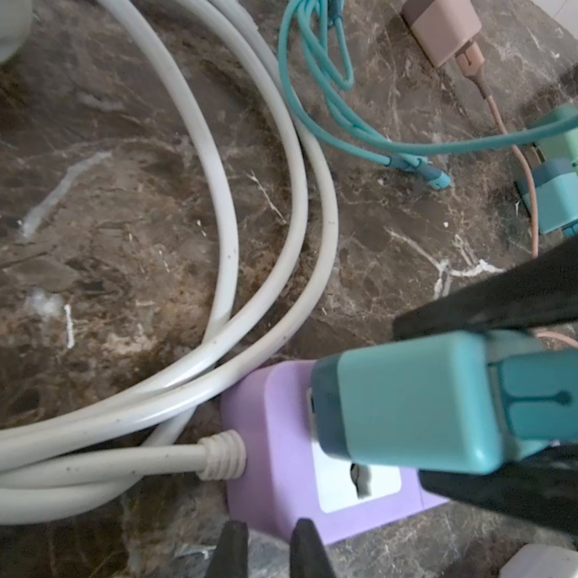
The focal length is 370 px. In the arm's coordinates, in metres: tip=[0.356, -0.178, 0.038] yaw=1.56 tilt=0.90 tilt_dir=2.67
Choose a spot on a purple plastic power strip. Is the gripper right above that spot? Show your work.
Purple plastic power strip: pixel (274, 498)
Going straight down, the gripper lands at: (217, 528)
Offset right in the image ~ 0.003 m
Offset up in the image ~ 0.011 m
Image right, in the arm's axes = (cos(yaw), sin(yaw)) = (cos(1.56), sin(1.56)) = (0.011, 1.000)
Image up, in the arm's axes = (-sin(yaw), cos(yaw)) = (-1.000, 0.011)
Move = offset right * image right + offset up * image up = 0.003 * (0.011, 1.000) + 0.011 * (-1.000, 0.011) = (-0.011, 0.003) m
New position = tip + move = (0.356, -0.178) + (-0.011, 0.003) = (0.345, -0.175) m
Distance to move = sqrt((-0.011)**2 + 0.003**2) = 0.011 m
Lined up (within 0.02 m)? 0.011 < 0.02, so yes
